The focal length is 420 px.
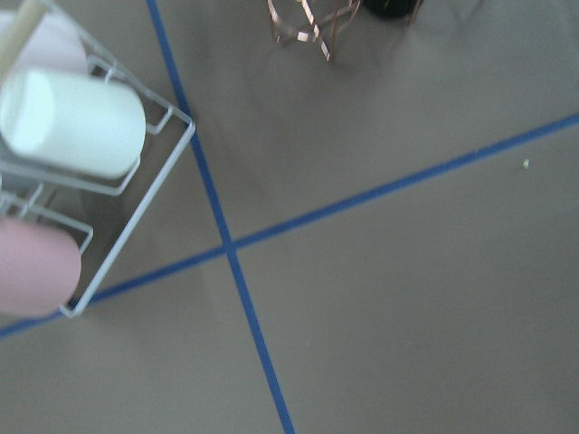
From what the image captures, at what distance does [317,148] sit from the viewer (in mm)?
437

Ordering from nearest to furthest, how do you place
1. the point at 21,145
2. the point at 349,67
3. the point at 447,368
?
the point at 21,145 < the point at 447,368 < the point at 349,67

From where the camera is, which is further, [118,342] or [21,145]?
[118,342]

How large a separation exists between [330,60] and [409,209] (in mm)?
176

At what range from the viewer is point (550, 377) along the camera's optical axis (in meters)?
0.41

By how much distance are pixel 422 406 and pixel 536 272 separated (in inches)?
6.80

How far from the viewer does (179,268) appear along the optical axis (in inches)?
17.12

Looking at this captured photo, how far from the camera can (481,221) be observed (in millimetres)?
422

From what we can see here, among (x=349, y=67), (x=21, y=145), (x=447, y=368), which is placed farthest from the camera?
(x=349, y=67)

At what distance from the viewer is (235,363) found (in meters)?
0.42

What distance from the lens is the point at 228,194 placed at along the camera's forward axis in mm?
438

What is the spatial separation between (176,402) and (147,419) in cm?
3.5

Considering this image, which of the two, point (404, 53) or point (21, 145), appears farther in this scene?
point (404, 53)

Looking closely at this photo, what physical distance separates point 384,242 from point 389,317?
2.95 inches

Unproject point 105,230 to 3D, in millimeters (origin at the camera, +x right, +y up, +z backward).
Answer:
(-193, -11, -441)

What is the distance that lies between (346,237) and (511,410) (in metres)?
0.23

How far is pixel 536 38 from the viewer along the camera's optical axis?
43.2 cm

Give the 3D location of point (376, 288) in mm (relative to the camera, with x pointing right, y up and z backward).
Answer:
(87, -70, -422)

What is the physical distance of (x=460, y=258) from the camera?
1.380ft

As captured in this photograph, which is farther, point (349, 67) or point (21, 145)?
point (349, 67)

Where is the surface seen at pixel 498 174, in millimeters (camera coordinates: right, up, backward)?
(211, 46, -425)

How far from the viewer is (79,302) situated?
43.4cm

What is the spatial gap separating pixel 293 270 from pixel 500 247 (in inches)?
8.19
